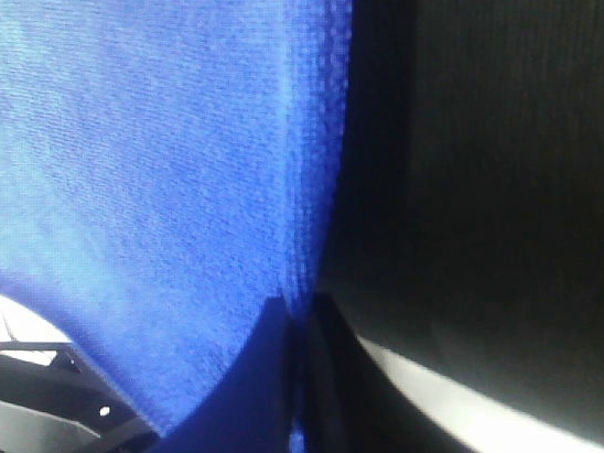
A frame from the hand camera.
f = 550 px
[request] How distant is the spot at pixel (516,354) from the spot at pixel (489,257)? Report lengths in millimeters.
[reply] 25 mm
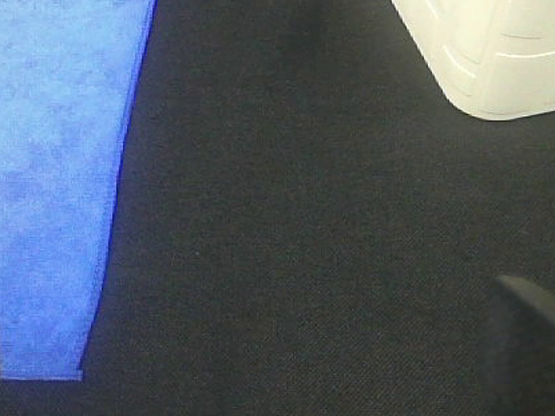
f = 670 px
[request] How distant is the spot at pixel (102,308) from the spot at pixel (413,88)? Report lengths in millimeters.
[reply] 255 mm
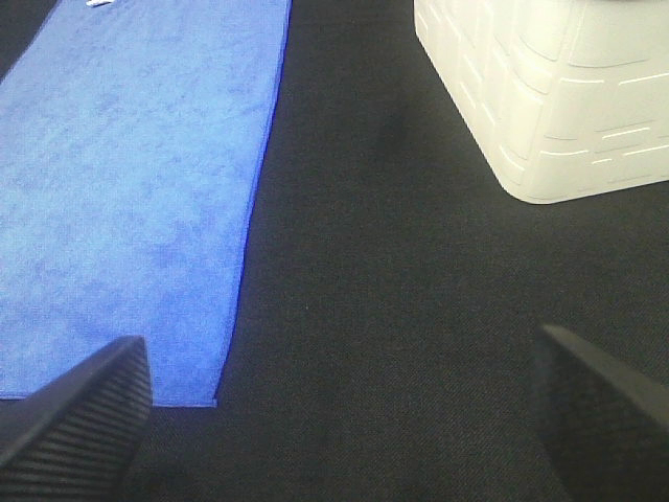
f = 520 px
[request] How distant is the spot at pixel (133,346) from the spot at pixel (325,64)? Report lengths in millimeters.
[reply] 510 mm
